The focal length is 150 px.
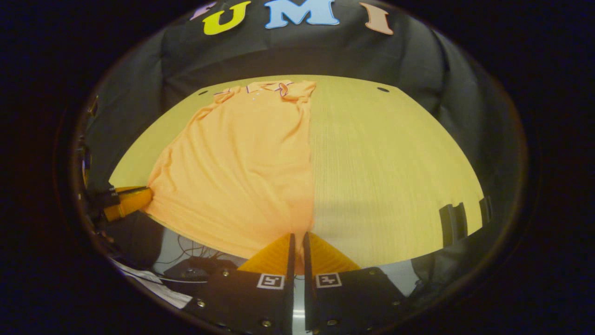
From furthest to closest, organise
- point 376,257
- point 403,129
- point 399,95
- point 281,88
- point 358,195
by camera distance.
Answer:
1. point 399,95
2. point 281,88
3. point 403,129
4. point 358,195
5. point 376,257

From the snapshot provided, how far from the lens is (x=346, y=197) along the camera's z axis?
17.7 centimetres

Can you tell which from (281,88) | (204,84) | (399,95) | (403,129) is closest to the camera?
(403,129)

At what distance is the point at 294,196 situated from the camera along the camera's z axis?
179 millimetres

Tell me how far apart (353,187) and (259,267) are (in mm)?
154

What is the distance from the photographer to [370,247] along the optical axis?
0.439 feet

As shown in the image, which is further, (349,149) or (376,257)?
(349,149)

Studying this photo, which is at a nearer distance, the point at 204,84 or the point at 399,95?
the point at 399,95

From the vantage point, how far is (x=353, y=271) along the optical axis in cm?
6.4

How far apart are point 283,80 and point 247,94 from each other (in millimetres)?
222

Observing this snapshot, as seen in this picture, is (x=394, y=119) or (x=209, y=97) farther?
(x=209, y=97)

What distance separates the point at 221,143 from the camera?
0.245 metres

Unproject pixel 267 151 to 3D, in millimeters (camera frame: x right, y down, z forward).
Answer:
(-48, -35, 229)

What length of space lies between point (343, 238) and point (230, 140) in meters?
0.252

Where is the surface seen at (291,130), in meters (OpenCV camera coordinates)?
(-0.012, -0.085, 0.260)

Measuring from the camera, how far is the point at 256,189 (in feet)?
0.606

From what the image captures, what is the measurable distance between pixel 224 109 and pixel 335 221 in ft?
1.310

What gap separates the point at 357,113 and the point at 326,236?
306 mm

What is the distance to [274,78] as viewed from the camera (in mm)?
549

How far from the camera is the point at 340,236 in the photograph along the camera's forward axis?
0.482 ft

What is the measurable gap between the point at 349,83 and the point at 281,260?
64.9 centimetres

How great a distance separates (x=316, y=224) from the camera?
0.157 meters

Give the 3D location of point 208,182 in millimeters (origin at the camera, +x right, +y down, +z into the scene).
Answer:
(-132, 18, 192)
